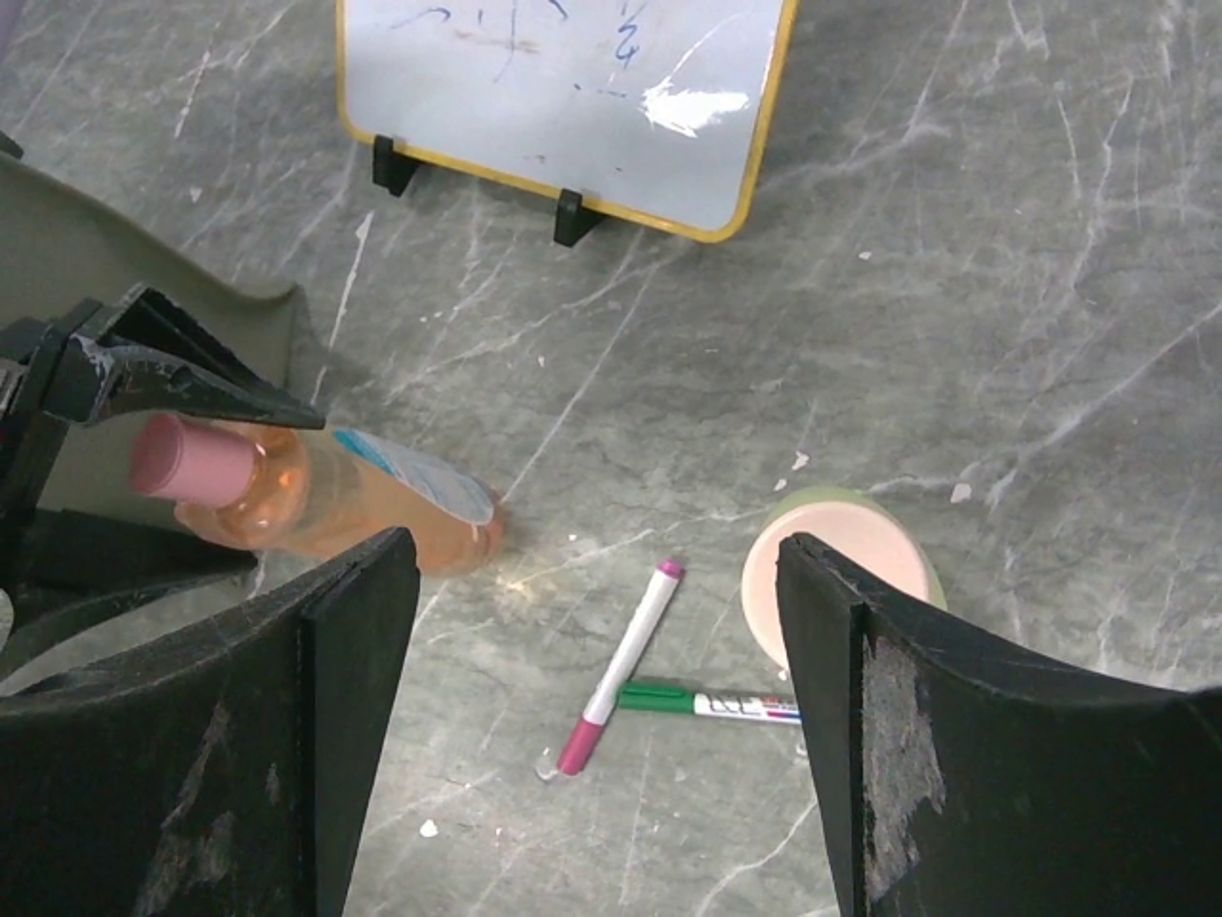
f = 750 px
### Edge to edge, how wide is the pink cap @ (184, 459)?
2.8 cm

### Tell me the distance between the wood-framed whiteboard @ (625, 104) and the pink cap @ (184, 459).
28.1 cm

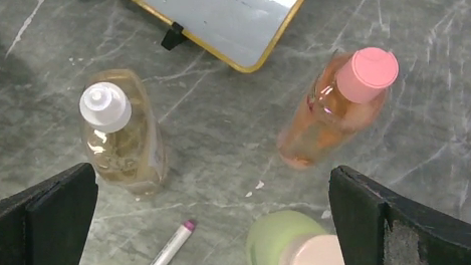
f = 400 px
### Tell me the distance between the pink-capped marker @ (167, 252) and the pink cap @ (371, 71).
26.7 cm

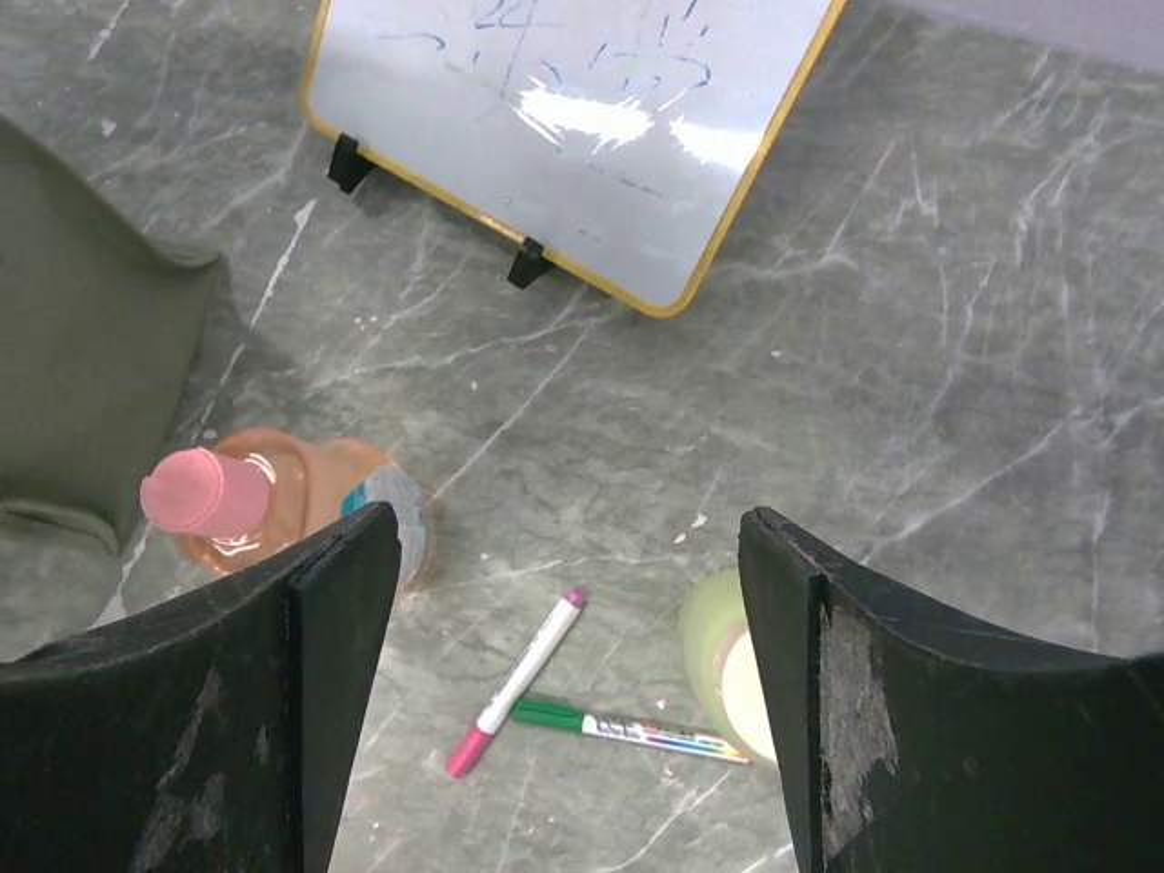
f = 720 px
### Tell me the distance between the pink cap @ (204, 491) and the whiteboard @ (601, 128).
29.4 cm

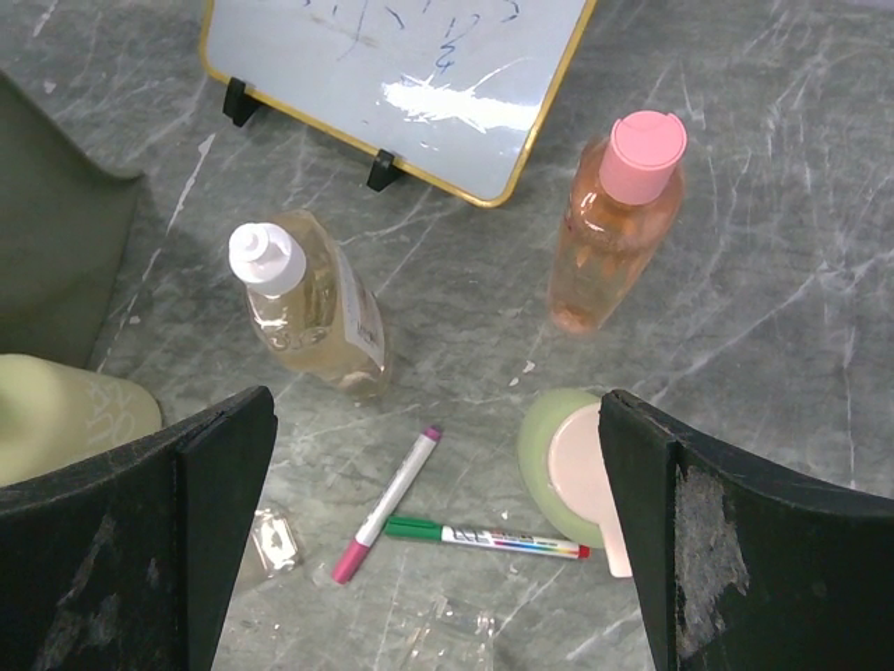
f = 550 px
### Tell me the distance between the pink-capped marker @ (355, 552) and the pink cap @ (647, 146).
31.3 cm

